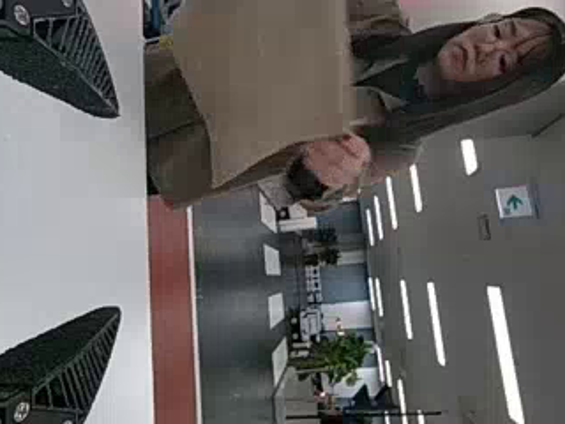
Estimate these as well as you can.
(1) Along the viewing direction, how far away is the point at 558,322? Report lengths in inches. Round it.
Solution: Roughly 111 inches from the viewpoint.
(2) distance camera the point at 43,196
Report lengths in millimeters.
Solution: About 402 millimeters from the camera.
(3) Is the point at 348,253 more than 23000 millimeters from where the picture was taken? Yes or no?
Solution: No
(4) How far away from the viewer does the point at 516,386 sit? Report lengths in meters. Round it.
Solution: 3.55 meters.
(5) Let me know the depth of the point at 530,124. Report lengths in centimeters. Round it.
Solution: It's about 262 centimeters away.
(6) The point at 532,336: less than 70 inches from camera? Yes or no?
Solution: No
